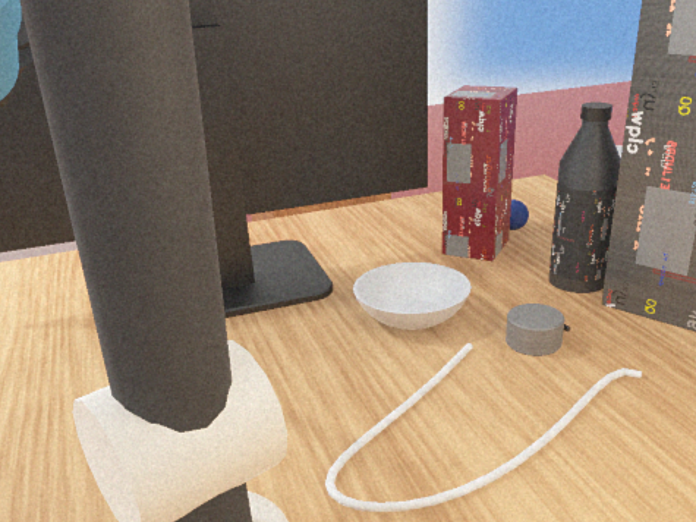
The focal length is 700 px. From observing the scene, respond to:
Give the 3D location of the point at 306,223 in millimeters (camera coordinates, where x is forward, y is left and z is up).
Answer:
(991, 57, 51)

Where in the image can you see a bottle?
(585, 204)

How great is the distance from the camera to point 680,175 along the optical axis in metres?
0.63

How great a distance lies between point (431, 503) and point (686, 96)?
0.41m

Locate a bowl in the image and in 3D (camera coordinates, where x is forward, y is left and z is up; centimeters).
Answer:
[412,293], at (75.4, -7.0, -3.6)

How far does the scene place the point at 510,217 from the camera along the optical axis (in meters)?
0.91

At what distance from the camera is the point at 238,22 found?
2.353 feet

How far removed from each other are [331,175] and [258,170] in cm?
8.4

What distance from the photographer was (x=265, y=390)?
0.36m

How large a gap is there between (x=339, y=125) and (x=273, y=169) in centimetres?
8.8

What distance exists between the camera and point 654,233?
660 millimetres

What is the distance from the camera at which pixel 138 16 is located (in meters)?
0.26

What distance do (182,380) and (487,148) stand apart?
1.807 feet

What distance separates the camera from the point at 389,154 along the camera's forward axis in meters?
0.82

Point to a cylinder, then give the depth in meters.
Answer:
(535, 329), 0.628 meters

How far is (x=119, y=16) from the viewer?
0.826 ft

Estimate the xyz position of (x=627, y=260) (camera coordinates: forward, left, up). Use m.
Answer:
(0.687, -0.279, 0.000)
